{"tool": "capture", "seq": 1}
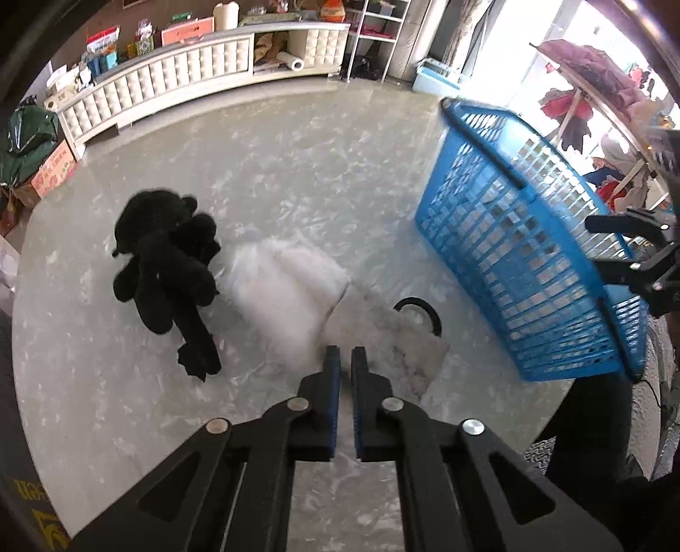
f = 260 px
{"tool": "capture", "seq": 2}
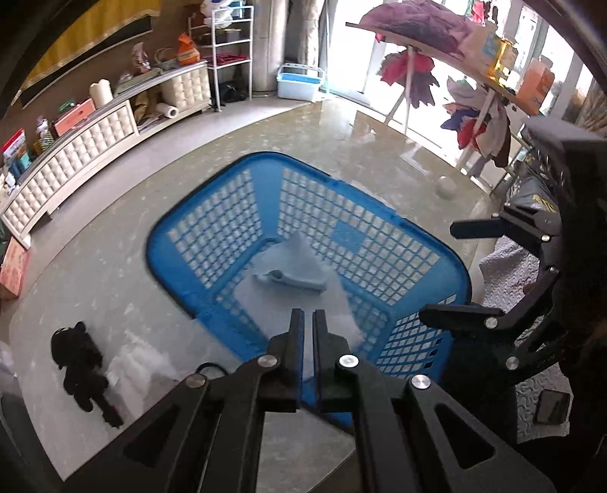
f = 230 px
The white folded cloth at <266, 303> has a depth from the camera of 8.9 inches.
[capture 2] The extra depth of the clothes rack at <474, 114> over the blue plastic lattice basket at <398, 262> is 12.4 inches.
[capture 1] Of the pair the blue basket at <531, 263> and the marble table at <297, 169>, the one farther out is the marble table.
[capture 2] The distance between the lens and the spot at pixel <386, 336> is 10.6 inches.
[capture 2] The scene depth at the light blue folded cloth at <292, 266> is 9.5 inches.
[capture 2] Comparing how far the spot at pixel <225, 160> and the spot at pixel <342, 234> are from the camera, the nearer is the spot at pixel <342, 234>.
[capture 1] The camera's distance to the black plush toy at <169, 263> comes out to 5.6 inches.
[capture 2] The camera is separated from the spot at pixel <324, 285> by 9.2 inches.
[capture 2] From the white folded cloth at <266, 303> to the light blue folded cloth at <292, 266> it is 1.9 inches.
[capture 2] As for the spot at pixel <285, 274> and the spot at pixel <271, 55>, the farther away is the spot at pixel <271, 55>.
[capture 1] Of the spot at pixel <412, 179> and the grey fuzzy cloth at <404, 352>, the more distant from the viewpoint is the spot at pixel <412, 179>.
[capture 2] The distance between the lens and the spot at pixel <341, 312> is 9.2 inches.
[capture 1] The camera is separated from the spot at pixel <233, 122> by 11.4 inches.
